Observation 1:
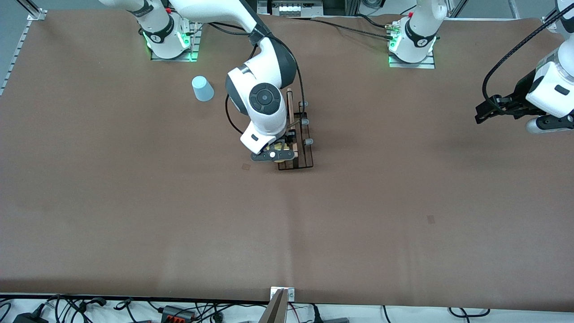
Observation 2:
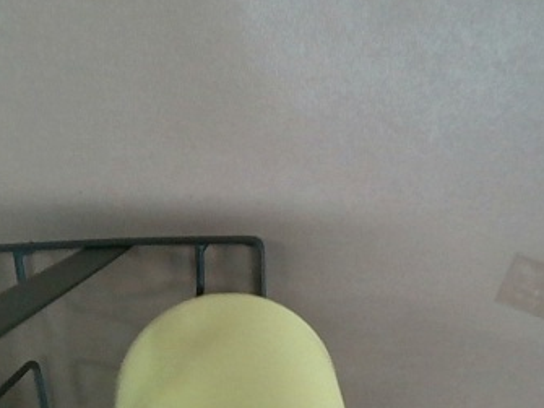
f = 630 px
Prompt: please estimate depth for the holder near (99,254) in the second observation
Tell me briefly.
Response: About 10.5 in.

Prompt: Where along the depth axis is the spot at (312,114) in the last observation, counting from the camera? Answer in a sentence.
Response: That's 10.6 in.

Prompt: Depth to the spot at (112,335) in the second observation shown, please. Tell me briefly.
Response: About 11.2 in from the camera.

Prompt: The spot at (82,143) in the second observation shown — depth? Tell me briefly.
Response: Roughly 10.8 in from the viewpoint.

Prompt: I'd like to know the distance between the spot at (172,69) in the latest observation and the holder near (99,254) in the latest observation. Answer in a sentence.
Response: They're about 3.3 in apart.

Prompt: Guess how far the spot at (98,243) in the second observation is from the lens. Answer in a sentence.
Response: The camera is 10.8 in from the spot at (98,243) in the second observation.

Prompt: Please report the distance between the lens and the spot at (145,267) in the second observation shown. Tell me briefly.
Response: Somewhere near 11.0 in.

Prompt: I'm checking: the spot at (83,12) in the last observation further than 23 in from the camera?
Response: no

